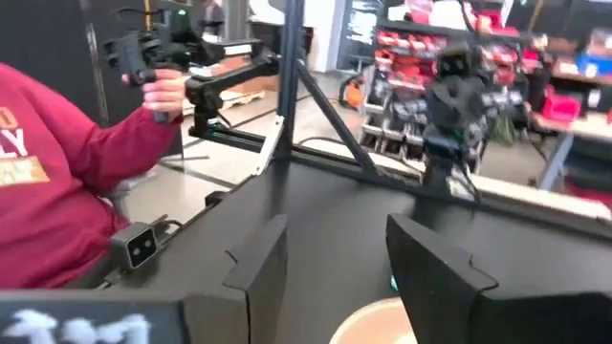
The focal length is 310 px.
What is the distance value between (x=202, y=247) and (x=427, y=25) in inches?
82.93

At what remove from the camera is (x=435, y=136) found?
2.044 ft

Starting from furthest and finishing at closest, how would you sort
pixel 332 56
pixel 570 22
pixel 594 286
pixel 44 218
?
pixel 332 56 → pixel 570 22 → pixel 44 218 → pixel 594 286

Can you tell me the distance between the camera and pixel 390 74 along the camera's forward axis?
7.306 ft

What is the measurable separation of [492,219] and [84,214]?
0.807 meters

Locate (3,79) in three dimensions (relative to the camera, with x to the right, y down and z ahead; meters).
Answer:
(-0.513, -0.159, 0.518)

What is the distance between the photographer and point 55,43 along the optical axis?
1822 mm

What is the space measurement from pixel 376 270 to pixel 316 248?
9.1cm

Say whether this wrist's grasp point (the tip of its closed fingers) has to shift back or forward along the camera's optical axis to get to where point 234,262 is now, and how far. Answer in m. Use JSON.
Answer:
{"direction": "back", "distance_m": 0.040}

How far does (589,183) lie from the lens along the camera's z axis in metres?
2.177

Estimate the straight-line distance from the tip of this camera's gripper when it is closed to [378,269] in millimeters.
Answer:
364

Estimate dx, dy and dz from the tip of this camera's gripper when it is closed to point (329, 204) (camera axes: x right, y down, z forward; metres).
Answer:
(0.029, 0.037, 0.479)

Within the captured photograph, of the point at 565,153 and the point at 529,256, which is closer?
the point at 529,256

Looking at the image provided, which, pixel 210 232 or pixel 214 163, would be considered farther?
pixel 214 163

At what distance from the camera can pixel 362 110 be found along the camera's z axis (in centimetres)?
239.1

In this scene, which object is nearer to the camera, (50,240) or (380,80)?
(50,240)

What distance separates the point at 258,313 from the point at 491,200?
0.702m

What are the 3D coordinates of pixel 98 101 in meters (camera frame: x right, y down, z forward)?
(-1.428, -0.494, 2.086)

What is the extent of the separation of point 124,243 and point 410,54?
7.101 ft

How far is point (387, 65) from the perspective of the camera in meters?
2.208

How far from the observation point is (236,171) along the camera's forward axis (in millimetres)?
2422

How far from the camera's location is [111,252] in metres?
0.375

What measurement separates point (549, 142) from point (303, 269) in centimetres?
388.4

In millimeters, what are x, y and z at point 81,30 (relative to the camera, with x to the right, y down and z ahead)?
(-1402, -895, 1899)

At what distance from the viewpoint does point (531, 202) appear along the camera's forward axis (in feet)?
2.150

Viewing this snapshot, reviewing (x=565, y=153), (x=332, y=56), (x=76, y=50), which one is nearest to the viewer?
(x=76, y=50)

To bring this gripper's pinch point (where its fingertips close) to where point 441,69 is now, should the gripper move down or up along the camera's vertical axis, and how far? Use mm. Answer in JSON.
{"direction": "up", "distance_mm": 182}
